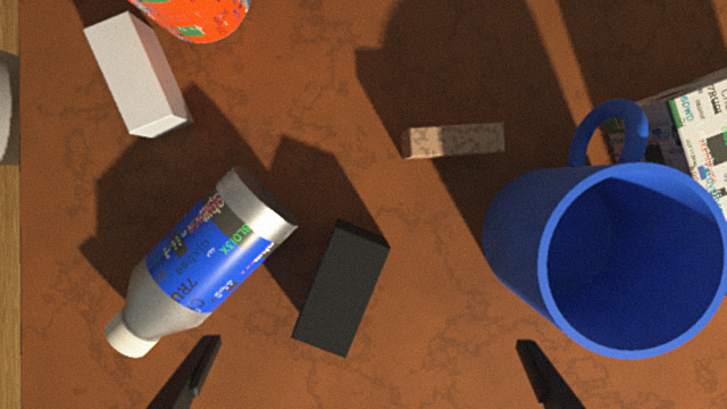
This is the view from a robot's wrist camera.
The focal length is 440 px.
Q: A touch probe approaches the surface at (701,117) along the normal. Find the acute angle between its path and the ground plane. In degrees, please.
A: 90
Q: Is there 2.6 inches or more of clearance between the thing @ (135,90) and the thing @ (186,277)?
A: no
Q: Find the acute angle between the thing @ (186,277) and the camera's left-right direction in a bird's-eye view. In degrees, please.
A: 45
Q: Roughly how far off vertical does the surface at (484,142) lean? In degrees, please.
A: 90
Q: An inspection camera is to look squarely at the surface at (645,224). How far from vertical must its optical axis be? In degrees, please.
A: 89
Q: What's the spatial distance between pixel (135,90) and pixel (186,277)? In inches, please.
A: 4.4
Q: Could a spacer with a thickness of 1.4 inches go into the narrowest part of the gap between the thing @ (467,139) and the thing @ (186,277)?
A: yes
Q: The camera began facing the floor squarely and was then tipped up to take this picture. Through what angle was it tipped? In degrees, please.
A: 5
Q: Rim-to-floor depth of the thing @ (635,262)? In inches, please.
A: 3.4
